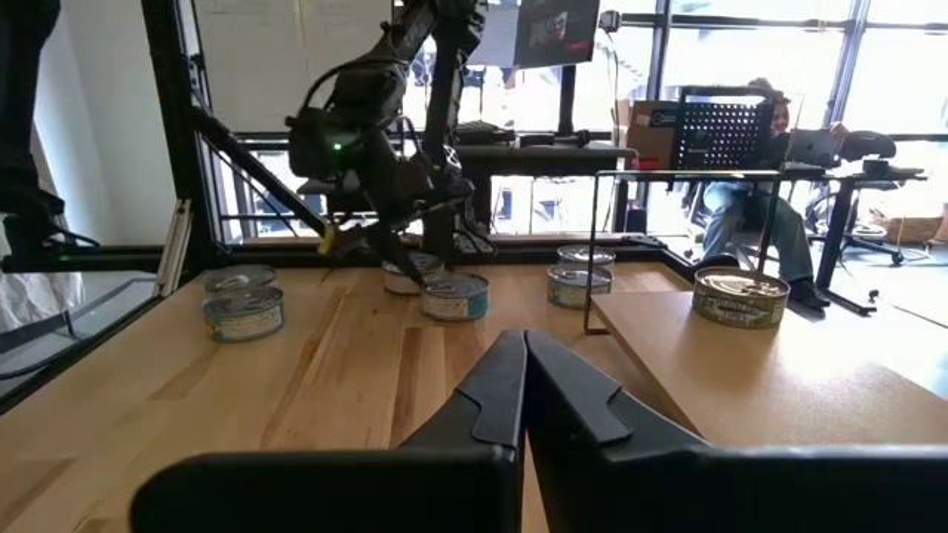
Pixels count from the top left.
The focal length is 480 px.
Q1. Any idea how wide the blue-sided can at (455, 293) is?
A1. approx. 3.1in

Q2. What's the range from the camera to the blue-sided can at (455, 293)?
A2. approx. 22.7in

